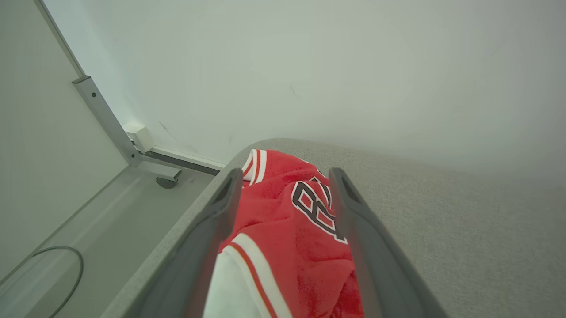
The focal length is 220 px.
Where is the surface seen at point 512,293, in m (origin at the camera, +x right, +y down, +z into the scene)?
(0.194, 0.107, 0.167)

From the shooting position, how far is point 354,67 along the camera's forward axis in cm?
38.1

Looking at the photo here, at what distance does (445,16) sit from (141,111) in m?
0.787

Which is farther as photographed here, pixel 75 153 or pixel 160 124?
pixel 160 124

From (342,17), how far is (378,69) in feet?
0.350

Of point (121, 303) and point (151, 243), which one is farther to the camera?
point (151, 243)

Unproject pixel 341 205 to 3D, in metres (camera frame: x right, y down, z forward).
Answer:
(0.023, 0.015, 0.086)

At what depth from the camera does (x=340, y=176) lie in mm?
99

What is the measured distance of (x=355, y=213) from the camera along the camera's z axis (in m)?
0.079

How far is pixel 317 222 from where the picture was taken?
0.192 m

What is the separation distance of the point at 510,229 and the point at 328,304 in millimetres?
222

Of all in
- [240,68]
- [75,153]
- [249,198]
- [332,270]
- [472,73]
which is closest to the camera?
[332,270]

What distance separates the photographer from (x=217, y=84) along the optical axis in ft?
1.646

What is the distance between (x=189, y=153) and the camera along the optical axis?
70.9 centimetres

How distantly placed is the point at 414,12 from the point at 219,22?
34.6cm

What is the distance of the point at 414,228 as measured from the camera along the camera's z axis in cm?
22.1

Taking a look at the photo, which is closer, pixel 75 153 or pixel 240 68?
pixel 240 68

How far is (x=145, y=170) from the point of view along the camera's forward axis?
698 mm

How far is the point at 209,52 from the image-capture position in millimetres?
459

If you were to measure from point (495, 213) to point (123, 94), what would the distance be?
90.1 cm

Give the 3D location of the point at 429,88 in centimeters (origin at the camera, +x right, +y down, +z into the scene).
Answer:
(24.9, -13.7, 35.9)

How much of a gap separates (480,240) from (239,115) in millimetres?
500

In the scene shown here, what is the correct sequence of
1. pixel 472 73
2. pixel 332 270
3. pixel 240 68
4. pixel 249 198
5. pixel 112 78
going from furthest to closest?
pixel 112 78, pixel 240 68, pixel 472 73, pixel 249 198, pixel 332 270
